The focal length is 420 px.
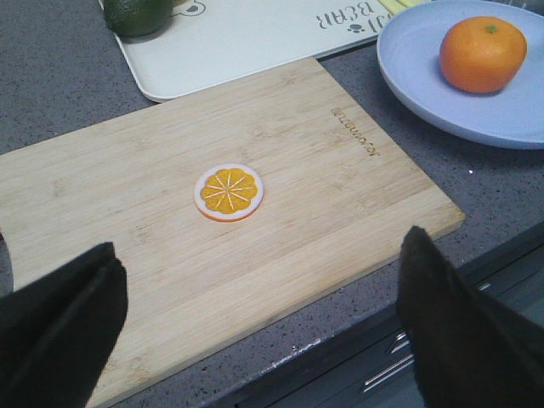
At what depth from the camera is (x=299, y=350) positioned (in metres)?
0.28

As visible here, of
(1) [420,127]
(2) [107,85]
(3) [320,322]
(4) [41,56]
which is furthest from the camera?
(4) [41,56]

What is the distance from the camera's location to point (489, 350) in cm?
7.3

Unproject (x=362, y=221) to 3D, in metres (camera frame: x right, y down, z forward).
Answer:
(0.070, 0.028, 0.325)

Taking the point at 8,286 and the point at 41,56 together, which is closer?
the point at 8,286

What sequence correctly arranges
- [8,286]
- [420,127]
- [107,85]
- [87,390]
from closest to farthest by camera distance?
[87,390] < [8,286] < [420,127] < [107,85]

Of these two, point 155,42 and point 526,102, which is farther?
point 155,42

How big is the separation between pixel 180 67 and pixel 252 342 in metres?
0.31

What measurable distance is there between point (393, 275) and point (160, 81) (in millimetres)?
311

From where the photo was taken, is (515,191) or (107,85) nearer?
(515,191)

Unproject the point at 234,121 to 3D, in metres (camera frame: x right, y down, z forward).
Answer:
(-0.036, -0.060, 0.394)

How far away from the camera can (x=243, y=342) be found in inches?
11.02

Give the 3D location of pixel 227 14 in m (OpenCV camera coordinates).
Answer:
(-0.057, -0.215, 0.529)

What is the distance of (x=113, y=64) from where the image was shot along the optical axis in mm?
473

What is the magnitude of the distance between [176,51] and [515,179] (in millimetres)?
374

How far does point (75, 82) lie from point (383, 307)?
0.39 metres

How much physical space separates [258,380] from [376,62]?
352 millimetres

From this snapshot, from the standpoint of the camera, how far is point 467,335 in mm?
79

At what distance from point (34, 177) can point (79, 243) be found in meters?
0.09

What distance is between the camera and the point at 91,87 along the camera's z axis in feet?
1.47

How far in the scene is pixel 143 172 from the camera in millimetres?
356

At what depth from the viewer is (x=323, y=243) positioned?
31.4 cm

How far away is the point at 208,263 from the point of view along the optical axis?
0.30m
